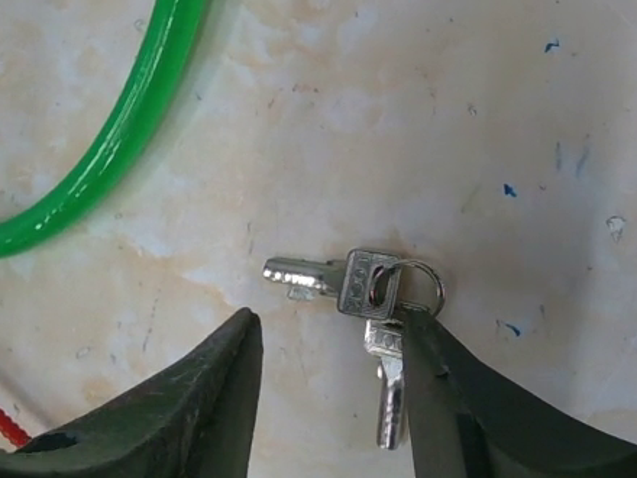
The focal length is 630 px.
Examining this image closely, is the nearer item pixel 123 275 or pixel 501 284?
pixel 501 284

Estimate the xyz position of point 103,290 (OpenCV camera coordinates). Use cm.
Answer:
(-7.0, 1.7, 20.8)

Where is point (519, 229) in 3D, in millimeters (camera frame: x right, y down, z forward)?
(49, -2, 151)

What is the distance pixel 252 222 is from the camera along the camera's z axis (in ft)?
0.600

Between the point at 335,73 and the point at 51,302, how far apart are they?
127 millimetres

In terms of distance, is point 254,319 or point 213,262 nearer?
point 254,319

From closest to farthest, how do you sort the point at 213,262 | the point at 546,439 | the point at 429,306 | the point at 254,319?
the point at 546,439 → the point at 254,319 → the point at 429,306 → the point at 213,262

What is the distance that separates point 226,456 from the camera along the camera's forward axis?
10.1cm

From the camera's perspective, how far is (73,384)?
0.713ft

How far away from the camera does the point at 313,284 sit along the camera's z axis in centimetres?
17.2

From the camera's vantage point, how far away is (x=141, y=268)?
201mm

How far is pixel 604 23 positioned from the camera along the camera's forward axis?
0.140 meters

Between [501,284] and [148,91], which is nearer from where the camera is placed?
[501,284]

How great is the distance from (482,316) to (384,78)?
6.6 centimetres

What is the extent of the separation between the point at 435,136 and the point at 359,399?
74 mm

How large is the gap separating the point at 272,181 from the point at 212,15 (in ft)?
0.171

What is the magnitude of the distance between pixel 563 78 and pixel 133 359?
0.502 ft

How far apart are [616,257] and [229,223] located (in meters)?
0.105

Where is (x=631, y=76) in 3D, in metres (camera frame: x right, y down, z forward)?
(0.071, -0.037, 0.138)

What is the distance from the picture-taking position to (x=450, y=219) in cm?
15.8

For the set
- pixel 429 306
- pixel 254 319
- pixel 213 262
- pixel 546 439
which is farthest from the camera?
pixel 213 262

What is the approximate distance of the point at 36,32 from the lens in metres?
0.213

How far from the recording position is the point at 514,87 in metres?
0.149
